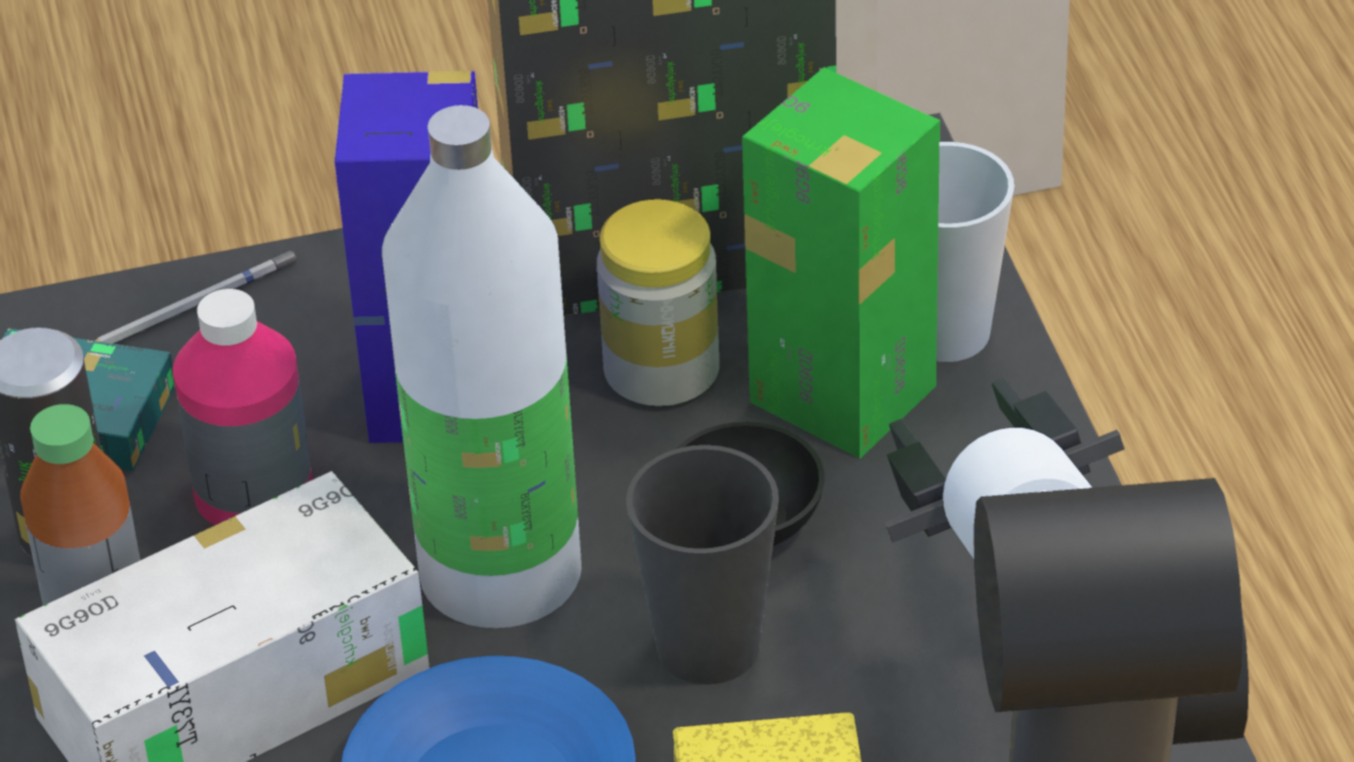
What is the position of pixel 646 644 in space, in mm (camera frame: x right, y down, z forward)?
(-16, 140, 2062)

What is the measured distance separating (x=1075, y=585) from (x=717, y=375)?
0.773 m

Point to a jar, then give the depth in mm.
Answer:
(658,303), 2134 mm

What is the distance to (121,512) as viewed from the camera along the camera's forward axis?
6.582ft

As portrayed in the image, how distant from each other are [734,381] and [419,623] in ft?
0.910

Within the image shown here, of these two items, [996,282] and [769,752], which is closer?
[769,752]

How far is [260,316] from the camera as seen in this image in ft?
7.419

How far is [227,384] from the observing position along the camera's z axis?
206.7 centimetres

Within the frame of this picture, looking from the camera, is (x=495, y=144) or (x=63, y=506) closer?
(x=63, y=506)

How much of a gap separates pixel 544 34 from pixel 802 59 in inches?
5.87

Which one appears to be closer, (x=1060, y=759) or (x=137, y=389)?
(x=1060, y=759)

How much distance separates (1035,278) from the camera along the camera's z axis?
132.54 inches

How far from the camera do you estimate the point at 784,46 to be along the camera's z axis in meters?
2.148

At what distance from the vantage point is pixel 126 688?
1.949 meters

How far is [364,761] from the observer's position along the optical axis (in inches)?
78.24

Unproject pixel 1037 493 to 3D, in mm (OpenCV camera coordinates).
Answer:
(138, 43, 1488)

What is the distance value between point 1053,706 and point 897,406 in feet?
2.271

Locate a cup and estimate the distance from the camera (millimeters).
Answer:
(704, 557), 1958 millimeters

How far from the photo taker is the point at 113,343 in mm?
2245
